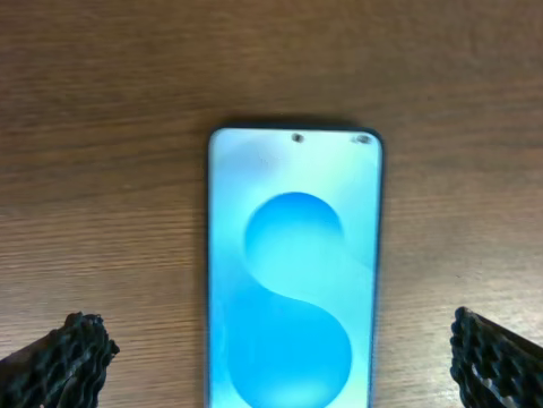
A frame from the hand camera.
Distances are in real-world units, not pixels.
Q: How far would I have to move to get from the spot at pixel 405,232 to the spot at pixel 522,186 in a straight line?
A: Around 6.1cm.
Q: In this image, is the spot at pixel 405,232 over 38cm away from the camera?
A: No.
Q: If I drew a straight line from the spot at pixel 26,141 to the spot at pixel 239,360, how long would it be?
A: Around 13.1cm.
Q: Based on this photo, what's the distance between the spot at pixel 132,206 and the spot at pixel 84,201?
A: Around 2.0cm.
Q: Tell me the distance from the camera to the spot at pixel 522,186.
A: Around 17.0cm.
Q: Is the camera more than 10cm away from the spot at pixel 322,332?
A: Yes.
